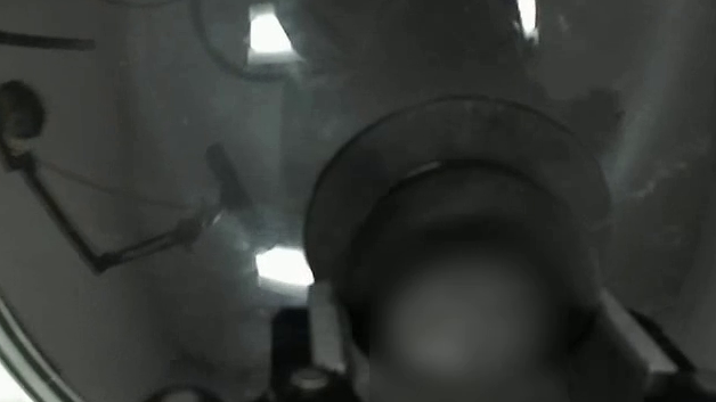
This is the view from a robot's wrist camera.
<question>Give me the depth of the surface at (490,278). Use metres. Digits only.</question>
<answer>0.153</answer>
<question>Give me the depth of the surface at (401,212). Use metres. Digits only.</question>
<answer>0.159</answer>
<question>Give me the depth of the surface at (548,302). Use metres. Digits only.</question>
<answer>0.155</answer>
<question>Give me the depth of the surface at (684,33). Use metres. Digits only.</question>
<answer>0.296</answer>
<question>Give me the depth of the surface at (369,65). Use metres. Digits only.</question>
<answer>0.310</answer>
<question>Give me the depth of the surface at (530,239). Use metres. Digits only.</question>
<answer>0.155</answer>
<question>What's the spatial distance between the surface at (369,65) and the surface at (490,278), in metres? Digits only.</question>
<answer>0.170</answer>
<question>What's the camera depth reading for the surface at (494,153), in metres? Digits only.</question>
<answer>0.168</answer>
